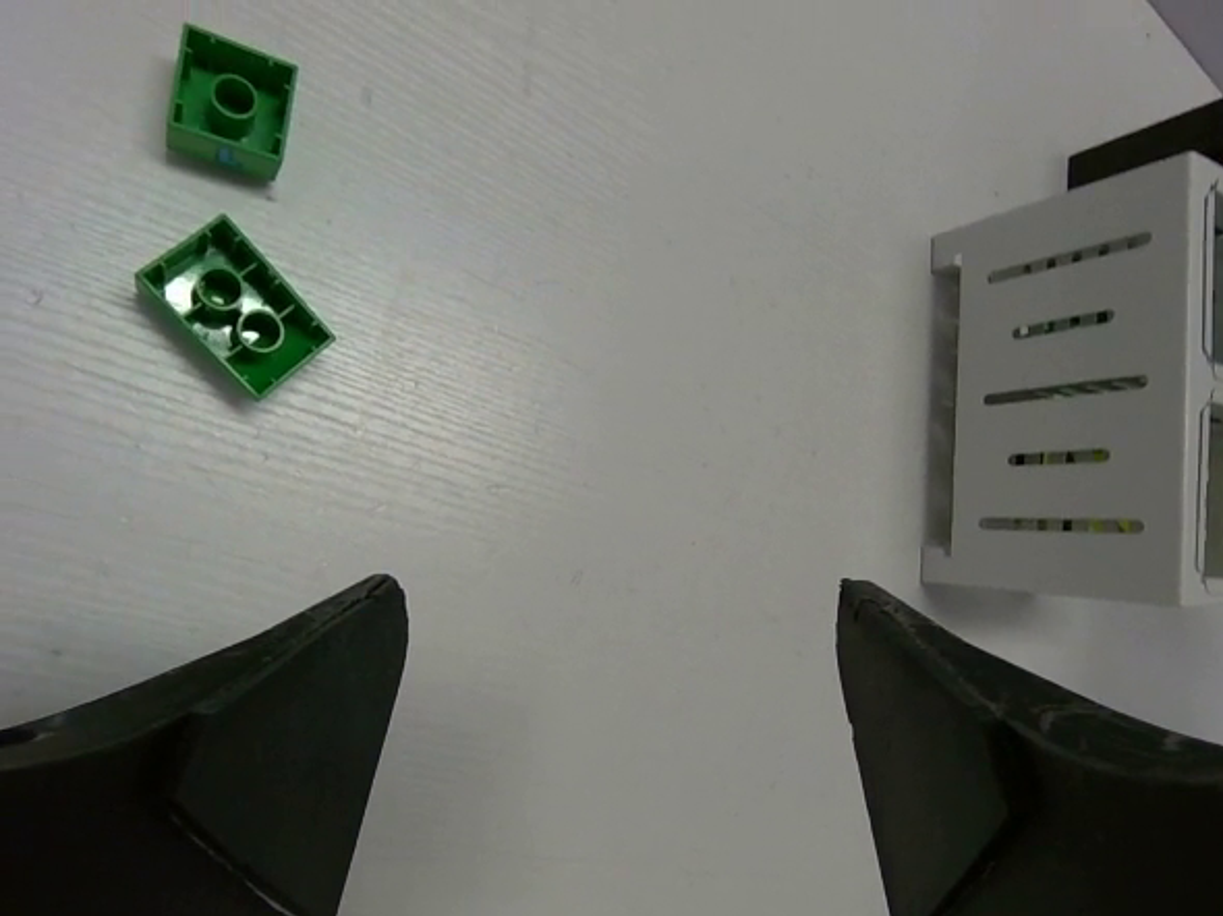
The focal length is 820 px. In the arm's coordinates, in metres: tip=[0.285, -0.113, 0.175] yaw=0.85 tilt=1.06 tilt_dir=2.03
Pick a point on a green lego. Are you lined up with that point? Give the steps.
Green lego: at (214, 284)
Where the gripper would land, going straight down: (371, 572)
Error right in the image: about -0.055 m
Error up in the image: about 0.088 m
Image right, in the arm's axes = (cos(yaw), sin(yaw)) = (cos(0.85), sin(0.85)) = (0.660, 0.751)
Image up, in the arm's axes = (-sin(yaw), cos(yaw)) = (-0.751, 0.660)
Move = error right * image right + error up * image up = -0.055 * (0.660, 0.751) + 0.088 * (-0.751, 0.660) = (-0.102, 0.017) m
Target = tip + move = (0.285, -0.113) + (-0.102, 0.017) = (0.183, -0.096) m
Distance to move = sqrt((-0.102)^2 + 0.017^2) = 0.103 m
Lined up (within 0.02 m)? 0.103 >= 0.02, so no
